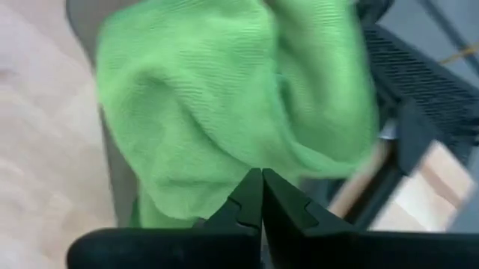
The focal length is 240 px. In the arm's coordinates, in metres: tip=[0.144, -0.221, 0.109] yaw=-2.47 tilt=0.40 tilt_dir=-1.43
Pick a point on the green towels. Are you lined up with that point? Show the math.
Green towels: pixel (224, 97)
Where the gripper would land: (226, 153)
Offset right in the image ≈ -0.016 m
Offset up in the image ≈ 0.038 m
Image right, in the arm's axes = (cos(yaw), sin(yaw)) = (cos(-2.47), sin(-2.47)) = (-0.783, -0.622)
Image up, in the arm's axes = (-sin(yaw), cos(yaw)) = (0.622, -0.783)
Move = offset right × image right + offset up × image up = -0.016 × (-0.783, -0.622) + 0.038 × (0.622, -0.783) = (0.036, -0.020) m
New position = tip + move = (0.144, -0.221) + (0.036, -0.020) = (0.180, -0.241) m
Distance to move = √(0.036² + (-0.020)²) = 0.041 m
Lined up (within 0.02 m)? 0.041 ≥ 0.02, so no
